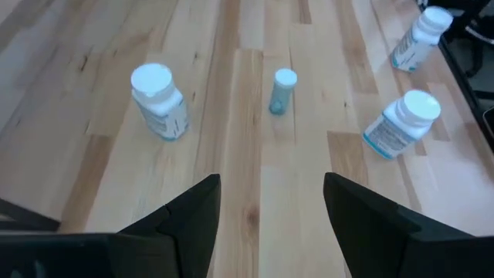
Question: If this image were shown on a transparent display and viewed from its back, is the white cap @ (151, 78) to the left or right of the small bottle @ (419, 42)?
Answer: Right.

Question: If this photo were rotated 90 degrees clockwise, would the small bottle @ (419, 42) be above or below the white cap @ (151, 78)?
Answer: Below.

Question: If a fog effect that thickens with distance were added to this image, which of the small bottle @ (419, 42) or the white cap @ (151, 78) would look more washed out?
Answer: The small bottle.

